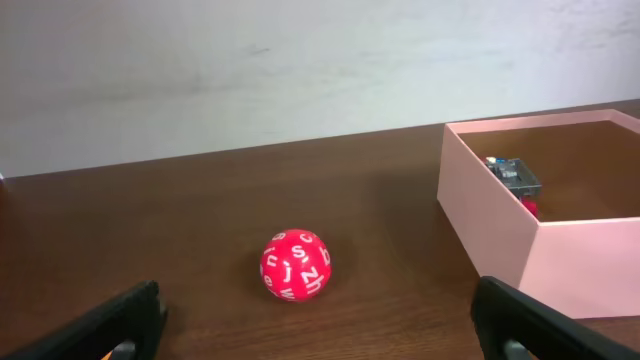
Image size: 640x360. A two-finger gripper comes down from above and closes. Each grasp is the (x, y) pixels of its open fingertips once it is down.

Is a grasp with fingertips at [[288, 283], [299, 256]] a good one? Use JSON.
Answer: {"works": false, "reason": "too_narrow"}

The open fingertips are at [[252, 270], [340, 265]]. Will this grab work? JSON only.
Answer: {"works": true}

